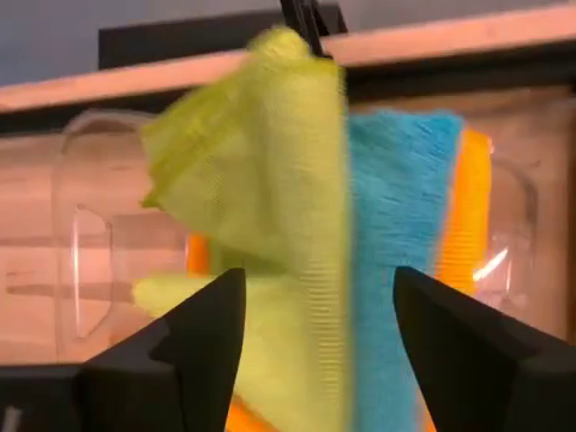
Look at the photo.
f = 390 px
### At what distance from the camera does point (474, 370) appear? [cm] Roughly is fine.
7 cm

### Would you say point (119, 267) or point (334, 36) is farther from the camera?
point (119, 267)

### Find the distance between point (571, 179) and the camera. [cm] Roughly is fine.
22 cm

### Does the camera see point (172, 190) from a shorter distance than point (378, 148)? True or false?
false

### Give me the range from the camera to point (37, 187). [cm] Roughly is fine.
33 cm

